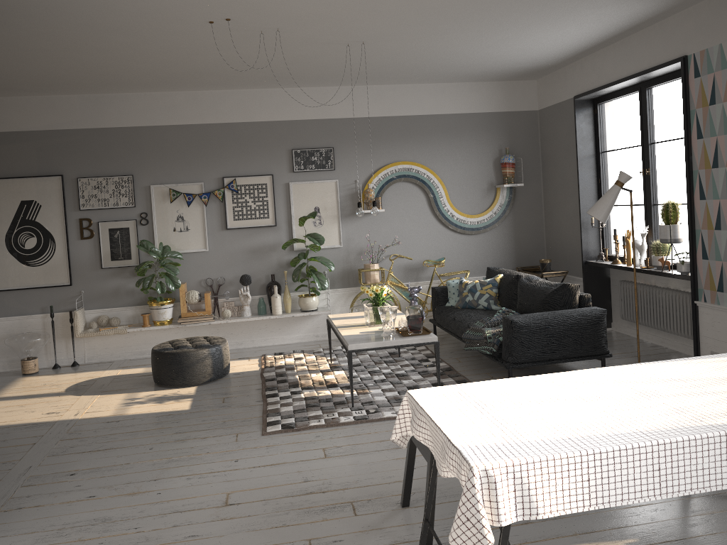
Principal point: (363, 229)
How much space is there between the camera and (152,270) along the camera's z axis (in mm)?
6880

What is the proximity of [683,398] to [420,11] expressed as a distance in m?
3.41

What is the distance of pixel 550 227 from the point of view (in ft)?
25.5

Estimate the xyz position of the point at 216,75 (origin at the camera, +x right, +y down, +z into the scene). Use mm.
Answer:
(-1509, -1586, 6464)

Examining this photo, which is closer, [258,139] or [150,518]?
[150,518]

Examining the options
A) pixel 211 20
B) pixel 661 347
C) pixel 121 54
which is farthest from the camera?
pixel 661 347

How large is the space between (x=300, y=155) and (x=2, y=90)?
10.4 feet

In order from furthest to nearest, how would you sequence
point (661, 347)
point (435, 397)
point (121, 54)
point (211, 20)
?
point (661, 347), point (121, 54), point (211, 20), point (435, 397)

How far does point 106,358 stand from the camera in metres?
7.08

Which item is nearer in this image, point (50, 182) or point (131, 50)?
point (131, 50)

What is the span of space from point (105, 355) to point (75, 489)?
11.7 ft

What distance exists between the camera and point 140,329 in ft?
22.5

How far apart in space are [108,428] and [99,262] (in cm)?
277

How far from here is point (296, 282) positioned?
24.4 feet

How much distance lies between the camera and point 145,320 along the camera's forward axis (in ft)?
22.7

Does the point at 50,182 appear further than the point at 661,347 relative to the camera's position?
Yes

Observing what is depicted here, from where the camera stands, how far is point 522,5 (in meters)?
4.75

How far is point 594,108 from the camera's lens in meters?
6.96

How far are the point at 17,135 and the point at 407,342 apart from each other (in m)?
4.97

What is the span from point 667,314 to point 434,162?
3.12 metres

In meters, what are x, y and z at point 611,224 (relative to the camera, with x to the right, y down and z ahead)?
(2.79, -0.06, 7.05)

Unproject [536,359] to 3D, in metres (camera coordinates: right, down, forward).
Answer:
(1.39, 1.05, 5.06)

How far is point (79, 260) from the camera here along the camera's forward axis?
23.0ft
